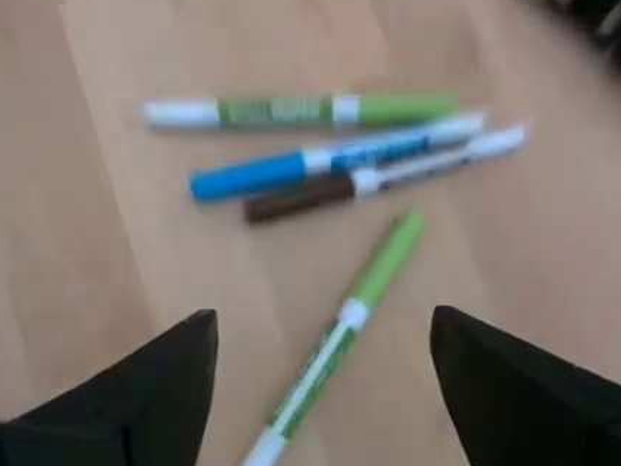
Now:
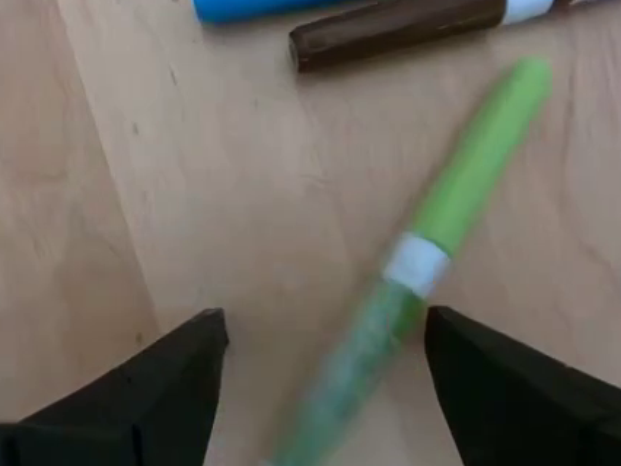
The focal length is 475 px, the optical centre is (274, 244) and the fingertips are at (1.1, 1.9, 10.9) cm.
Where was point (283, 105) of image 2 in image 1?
[242, 239]
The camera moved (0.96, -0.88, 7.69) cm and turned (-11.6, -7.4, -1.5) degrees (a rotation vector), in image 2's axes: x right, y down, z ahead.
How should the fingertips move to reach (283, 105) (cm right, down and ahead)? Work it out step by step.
In image 1: (242, 239)
Lens distortion: small
With the camera's turn undone = (242, 239) rotated by (11.6, 7.4, 1.5) degrees = (305, 141)
Shift in y = 141 − 105 = 36 px
Pixels from centre = 141 − 244 = -103 px
Depth = (focal length × move down − pixels from centre × move ahead) ÷ shift = (475 × (-0.88) − (-103) × 7.69) ÷ 36 = (-418 − (-792.07)) ÷ 36 = 374.07 ÷ 36 = 10.4 cm
Right of the camera = (x − centre x) × depth ÷ focal length = (283 − 274) × 10.4 ÷ 475 = 0.2 cm
Down from the camera = (y − centre y) × depth ÷ focal length = (105 − 244) × 10.4 ÷ 475 = -3.0 cm
Offset = (right, down, depth) − fingertips = (0.2, -3.0, 10.4) − (1.1, 1.9, 10.9) = (-0.9, -4.9, -0.5) cm
Would closing now pinch that exact spot? no
